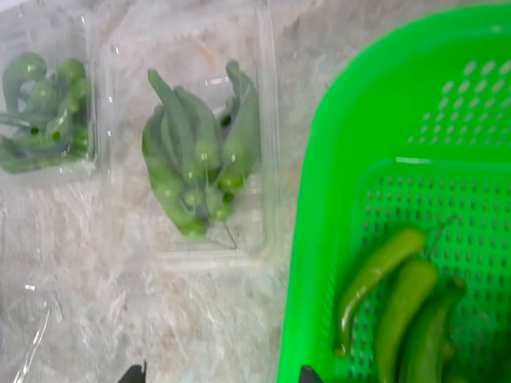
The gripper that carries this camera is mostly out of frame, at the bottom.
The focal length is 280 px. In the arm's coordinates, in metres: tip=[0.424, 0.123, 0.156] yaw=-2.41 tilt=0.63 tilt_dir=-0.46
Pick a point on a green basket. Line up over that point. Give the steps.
Green basket: at (475, 120)
Spot straight below the gripper: (273, 308)
Error right in the image ≈ 0.125 m
Error up in the image ≈ 0.116 m
Image right, in the arm's axes = (cos(yaw), sin(yaw)) = (cos(-2.41), sin(-2.41)) = (-0.744, -0.668)
Image up, in the arm's axes = (-sin(yaw), cos(yaw)) = (0.668, -0.744)
Move = error right × image right + error up × image up = 0.125 × (-0.744, -0.668) + 0.116 × (0.668, -0.744) = (-0.016, -0.170) m
New position = tip + move = (0.424, 0.123) + (-0.016, -0.170) = (0.408, -0.047) m
Length of the move = √((-0.016)² + (-0.170)²) = 0.171 m
Lined up already (within 0.02 m)? 0.171 ≥ 0.02, so no
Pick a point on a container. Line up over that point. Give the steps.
Container: at (186, 45)
Spot straight below the gripper: (273, 308)
Error right in the image ≈ -0.082 m
Error up in the image ≈ 0.232 m
Image right, in the arm's axes = (cos(yaw), sin(yaw)) = (cos(-2.41), sin(-2.41)) = (-0.744, -0.668)
Image up, in the arm's axes = (-sin(yaw), cos(yaw)) = (0.668, -0.744)
Move = error right × image right + error up × image up = -0.082 × (-0.744, -0.668) + 0.232 × (0.668, -0.744) = (0.216, -0.118) m
New position = tip + move = (0.424, 0.123) + (0.216, -0.118) = (0.640, 0.005) m
Length of the move = √(0.216² + (-0.118)²) = 0.246 m
Lined up already (within 0.02 m)? 0.246 ≥ 0.02, so no
